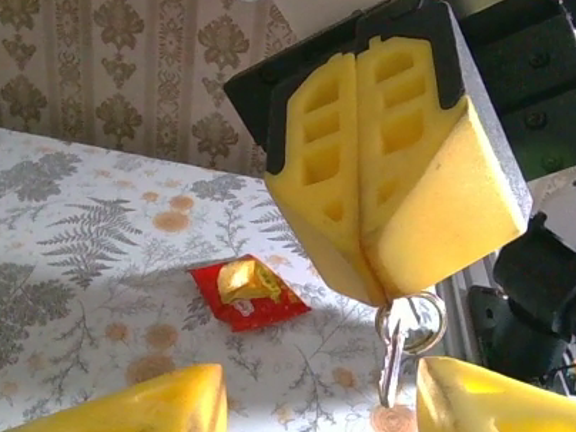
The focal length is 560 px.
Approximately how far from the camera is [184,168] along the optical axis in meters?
0.748

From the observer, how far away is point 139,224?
0.634 metres

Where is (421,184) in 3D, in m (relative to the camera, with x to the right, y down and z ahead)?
(0.025, -0.006, 0.104)

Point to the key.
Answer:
(391,360)

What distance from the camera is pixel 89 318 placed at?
508 millimetres

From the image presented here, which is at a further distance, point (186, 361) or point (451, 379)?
point (186, 361)

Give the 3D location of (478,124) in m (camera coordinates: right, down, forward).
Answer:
(0.038, -0.018, 0.109)

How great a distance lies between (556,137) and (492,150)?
60mm

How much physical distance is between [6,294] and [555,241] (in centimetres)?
47.9

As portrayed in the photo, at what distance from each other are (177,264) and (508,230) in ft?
1.639

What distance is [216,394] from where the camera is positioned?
89 mm

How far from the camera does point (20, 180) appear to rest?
67.2 centimetres

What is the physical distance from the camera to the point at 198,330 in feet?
1.686

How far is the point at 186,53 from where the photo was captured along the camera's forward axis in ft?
2.412

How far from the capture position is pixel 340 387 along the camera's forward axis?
1.582 feet

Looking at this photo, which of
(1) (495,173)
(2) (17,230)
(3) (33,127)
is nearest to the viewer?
(1) (495,173)

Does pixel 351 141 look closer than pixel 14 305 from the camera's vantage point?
Yes

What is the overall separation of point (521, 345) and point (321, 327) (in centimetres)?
18.0
